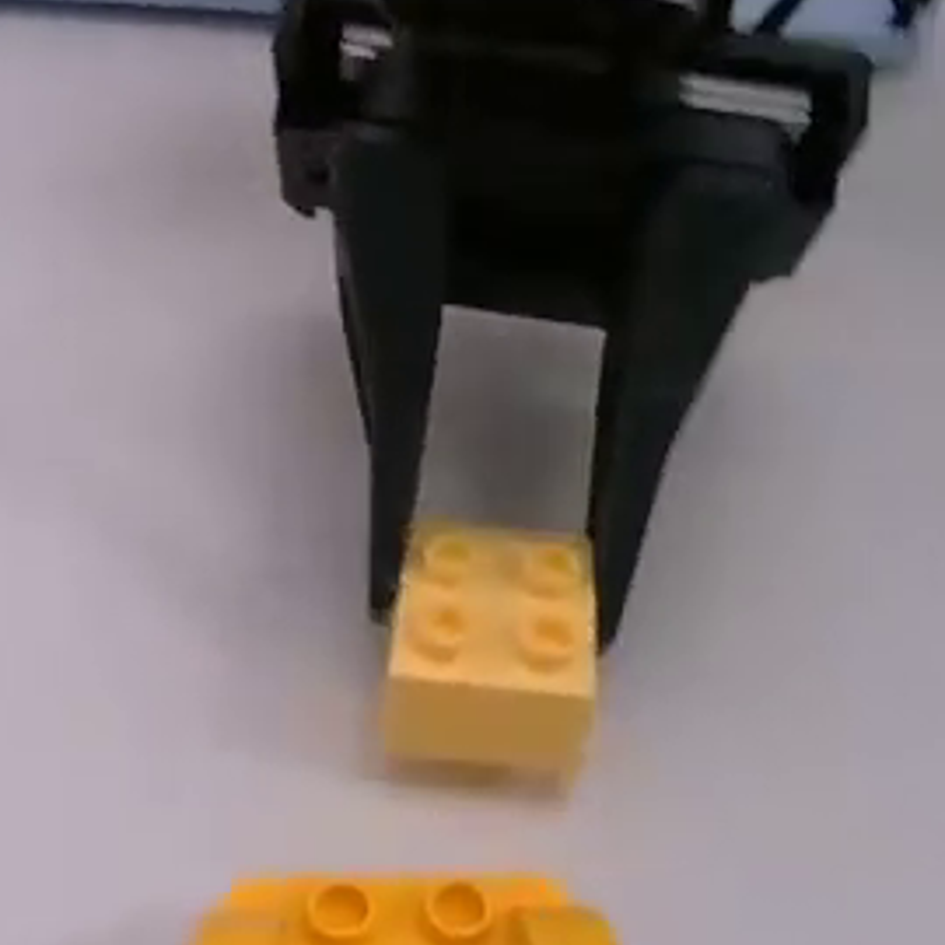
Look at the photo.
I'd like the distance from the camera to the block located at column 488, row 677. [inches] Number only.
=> 8.3
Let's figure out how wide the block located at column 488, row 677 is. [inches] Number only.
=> 1.2
